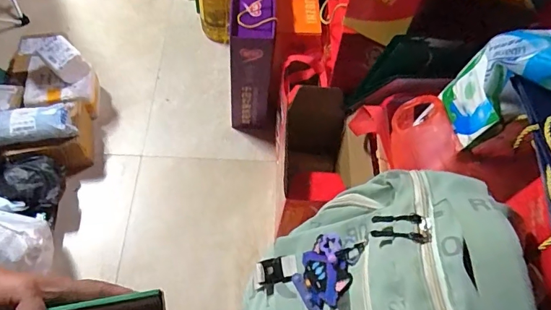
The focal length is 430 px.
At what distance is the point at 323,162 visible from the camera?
988mm

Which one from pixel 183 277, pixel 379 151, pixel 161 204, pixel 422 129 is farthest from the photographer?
pixel 161 204

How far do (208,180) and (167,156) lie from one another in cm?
17.2

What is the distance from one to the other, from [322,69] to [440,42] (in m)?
0.375

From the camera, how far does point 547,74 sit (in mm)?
504

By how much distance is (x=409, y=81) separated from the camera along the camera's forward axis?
803 mm

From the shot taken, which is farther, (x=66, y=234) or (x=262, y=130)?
(x=262, y=130)

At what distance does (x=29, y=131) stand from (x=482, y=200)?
1269 mm

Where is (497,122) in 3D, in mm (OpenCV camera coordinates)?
(282, -43, 573)

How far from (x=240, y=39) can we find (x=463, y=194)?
78.5 centimetres

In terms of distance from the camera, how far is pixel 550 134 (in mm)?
486

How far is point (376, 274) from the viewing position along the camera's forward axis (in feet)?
1.564

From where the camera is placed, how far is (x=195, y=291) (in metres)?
1.179

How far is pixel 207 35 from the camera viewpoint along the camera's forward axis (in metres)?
1.720

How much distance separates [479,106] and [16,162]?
48.74 inches

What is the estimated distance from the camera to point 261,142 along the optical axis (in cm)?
148.3

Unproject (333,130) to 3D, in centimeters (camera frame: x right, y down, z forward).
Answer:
(12.6, -5.6, 95.9)

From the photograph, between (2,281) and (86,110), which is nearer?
(2,281)

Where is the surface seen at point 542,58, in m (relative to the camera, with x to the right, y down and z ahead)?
(0.303, -0.112, 0.510)

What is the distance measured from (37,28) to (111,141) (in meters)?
0.891

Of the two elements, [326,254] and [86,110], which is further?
[86,110]

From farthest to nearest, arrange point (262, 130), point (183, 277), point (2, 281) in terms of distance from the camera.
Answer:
point (262, 130) > point (183, 277) > point (2, 281)

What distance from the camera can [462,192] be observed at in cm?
46.2
